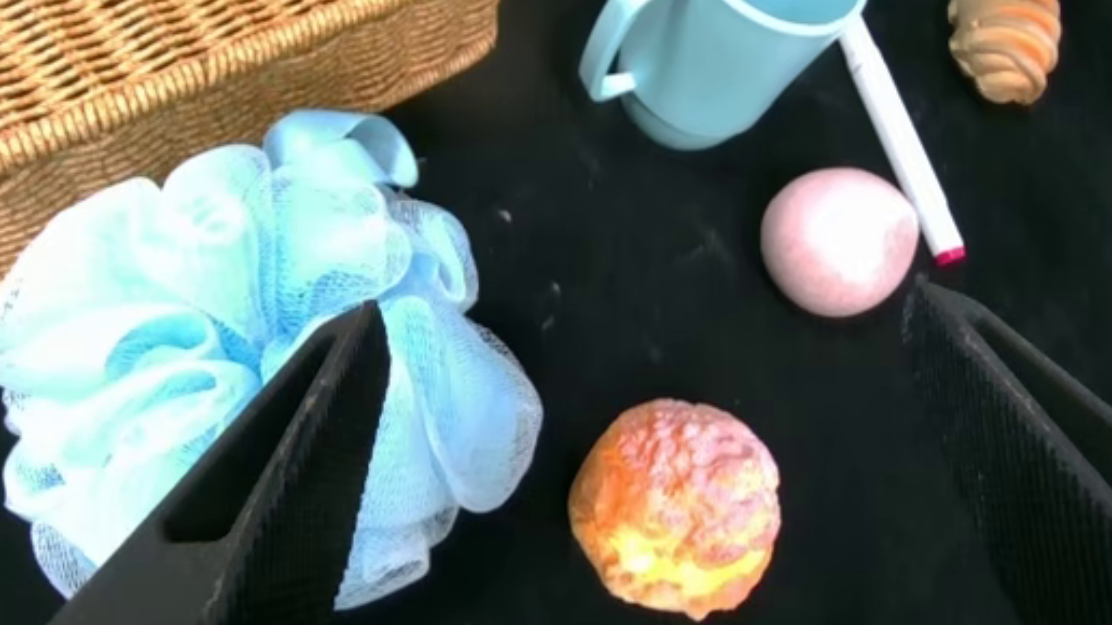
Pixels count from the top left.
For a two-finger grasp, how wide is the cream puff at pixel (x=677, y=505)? 7.4 centimetres
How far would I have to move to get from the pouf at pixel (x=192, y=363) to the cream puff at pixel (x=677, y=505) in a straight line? 14.6 centimetres
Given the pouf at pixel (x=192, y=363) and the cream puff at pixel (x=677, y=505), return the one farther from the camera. the cream puff
